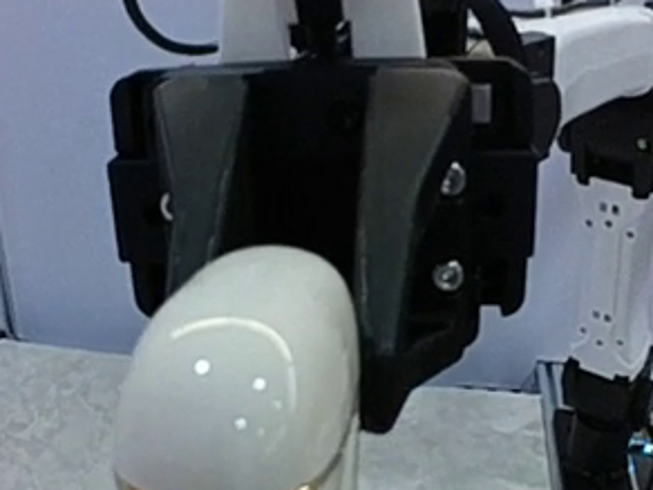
Measured from the camera, the spot at <578, 479> sits behind the spot at <211, 108> by 533 millimetres.
As the crow flies, the spot at <591, 218> to the spot at <88, 479> is 523 millimetres.
When the spot at <88, 479> and the spot at <383, 171> are compared by distance to the camera, the closer is the spot at <383, 171>.
The camera depth at the spot at <591, 218> is 553 millimetres.
From the lens, the spot at <162, 115> is about 147 millimetres away.
